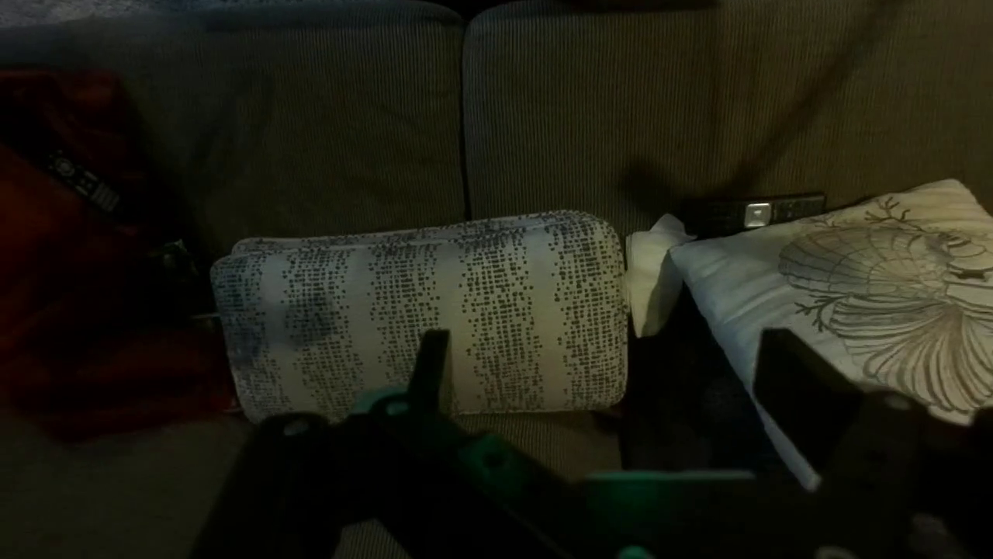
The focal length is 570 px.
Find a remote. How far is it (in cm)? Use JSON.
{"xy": [783, 210], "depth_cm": 81.9}
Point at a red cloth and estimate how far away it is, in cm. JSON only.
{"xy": [101, 257], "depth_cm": 88.3}
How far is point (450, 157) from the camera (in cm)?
85.4
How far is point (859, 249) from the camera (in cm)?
69.8
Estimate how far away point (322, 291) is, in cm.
75.6
